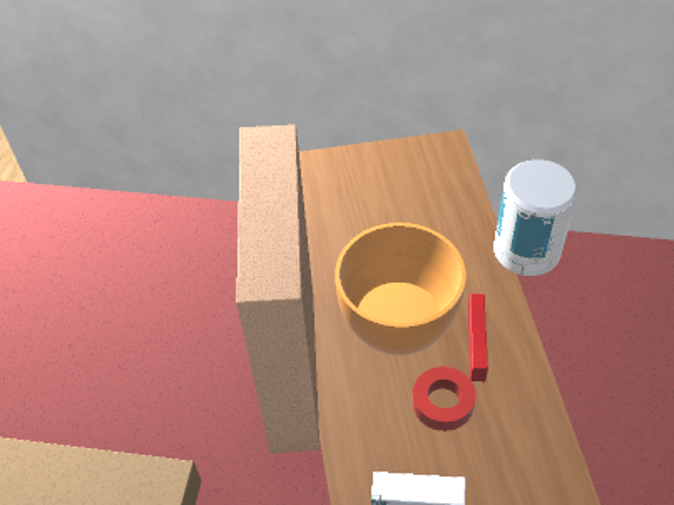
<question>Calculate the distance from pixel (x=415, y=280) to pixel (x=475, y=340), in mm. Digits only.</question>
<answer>105</answer>
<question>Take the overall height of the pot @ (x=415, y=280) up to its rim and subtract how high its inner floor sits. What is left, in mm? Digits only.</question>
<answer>75</answer>
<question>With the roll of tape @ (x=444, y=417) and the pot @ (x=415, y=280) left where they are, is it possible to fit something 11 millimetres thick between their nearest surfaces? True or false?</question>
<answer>true</answer>
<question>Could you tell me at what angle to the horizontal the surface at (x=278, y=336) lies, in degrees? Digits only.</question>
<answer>90</answer>
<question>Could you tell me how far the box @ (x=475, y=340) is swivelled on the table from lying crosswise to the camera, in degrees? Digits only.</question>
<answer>86</answer>
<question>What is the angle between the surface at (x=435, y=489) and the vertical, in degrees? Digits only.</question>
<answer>90</answer>
